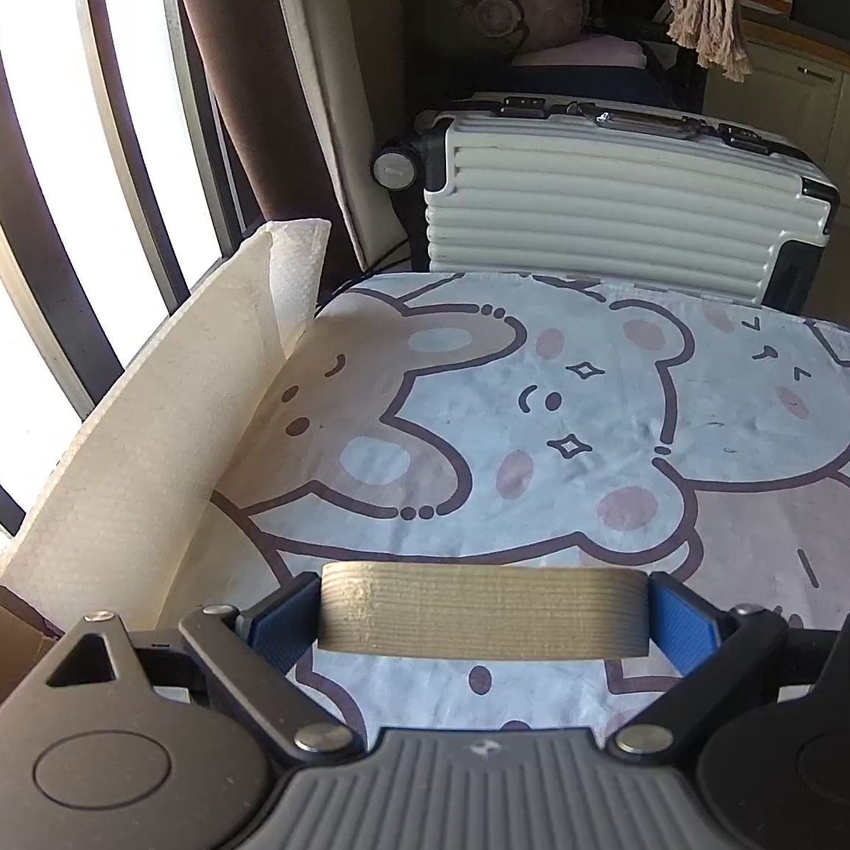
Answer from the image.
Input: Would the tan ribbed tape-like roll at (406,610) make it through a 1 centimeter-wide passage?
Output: no
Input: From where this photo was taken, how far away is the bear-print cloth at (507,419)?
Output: 47.7 centimeters
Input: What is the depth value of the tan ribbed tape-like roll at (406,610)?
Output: 11.9 centimeters
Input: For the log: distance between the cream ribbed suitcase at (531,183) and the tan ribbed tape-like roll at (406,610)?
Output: 53.1 centimeters
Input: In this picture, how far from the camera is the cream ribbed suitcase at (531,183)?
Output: 53.2 centimeters
